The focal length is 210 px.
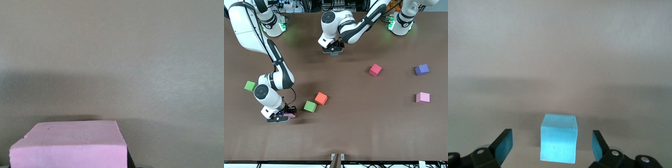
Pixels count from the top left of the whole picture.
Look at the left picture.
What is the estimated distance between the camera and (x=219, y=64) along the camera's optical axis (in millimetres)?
211

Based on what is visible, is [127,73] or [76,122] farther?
[127,73]

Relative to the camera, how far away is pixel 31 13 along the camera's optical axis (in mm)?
200

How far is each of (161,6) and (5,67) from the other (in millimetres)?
166

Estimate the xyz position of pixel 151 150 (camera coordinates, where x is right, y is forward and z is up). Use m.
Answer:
(0.037, 0.207, -0.064)

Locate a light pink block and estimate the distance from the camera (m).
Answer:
(70, 149), 0.113 m

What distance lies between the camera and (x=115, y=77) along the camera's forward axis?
20.5 centimetres

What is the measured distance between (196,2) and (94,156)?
0.178 m

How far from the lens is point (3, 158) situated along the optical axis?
199mm

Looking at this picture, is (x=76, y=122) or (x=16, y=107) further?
(x=16, y=107)

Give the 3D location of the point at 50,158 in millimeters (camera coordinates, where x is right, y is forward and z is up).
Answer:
(-33, 111, -40)

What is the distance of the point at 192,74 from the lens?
0.686ft

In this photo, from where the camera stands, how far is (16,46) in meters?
0.199

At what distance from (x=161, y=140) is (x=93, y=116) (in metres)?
0.069

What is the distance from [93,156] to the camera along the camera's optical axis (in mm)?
113

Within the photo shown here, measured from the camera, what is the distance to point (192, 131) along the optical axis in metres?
0.209

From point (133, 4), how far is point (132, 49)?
46mm
